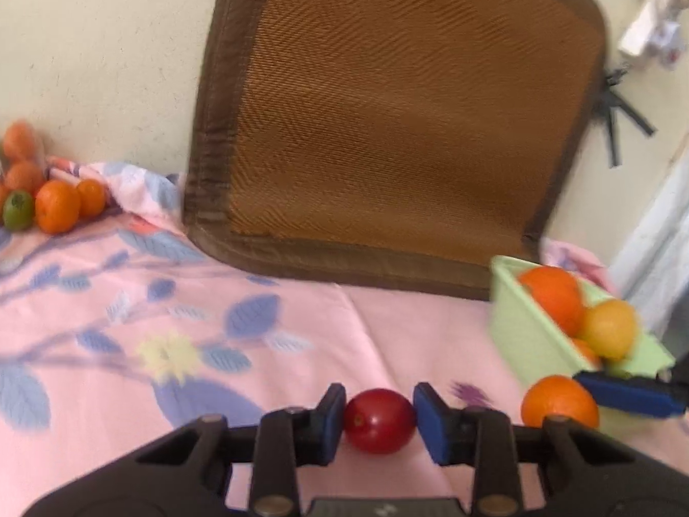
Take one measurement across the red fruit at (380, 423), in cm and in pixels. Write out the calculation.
Physical span ~ 2.5 cm
Edges: (380, 388), (380, 455)
Apparent span = 455 - 388 = 67 px
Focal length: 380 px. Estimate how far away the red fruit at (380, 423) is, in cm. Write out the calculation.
Depth = focal length * physical span / apparent span = 380 * 2.5 / 67 = 14.2 cm
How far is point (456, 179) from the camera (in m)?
0.343
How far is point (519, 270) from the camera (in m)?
0.299
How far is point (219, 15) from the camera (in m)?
0.196
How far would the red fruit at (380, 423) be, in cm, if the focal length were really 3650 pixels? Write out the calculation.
Depth = focal length * physical span / apparent span = 3650 * 2.5 / 67 = 136.2 cm
